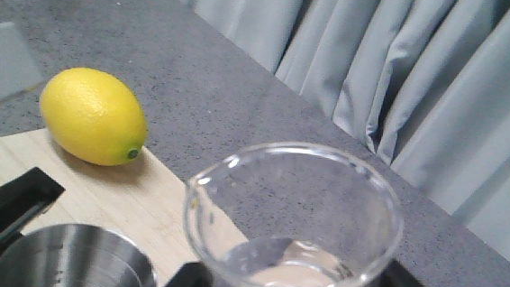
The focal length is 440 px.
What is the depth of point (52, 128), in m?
0.313
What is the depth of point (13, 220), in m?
0.201
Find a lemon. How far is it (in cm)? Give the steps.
Position in the image: (93, 114)
Opposite edges: (74, 154), (113, 76)
Size in the image = √((113 − 74)² + (154 − 76)²) = 87 px
Real size ≈ 6.4 cm
Distance = focal length × real size / size in the image = 440 × 6.4 / 87 = 32.4 cm
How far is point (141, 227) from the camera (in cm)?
31.7
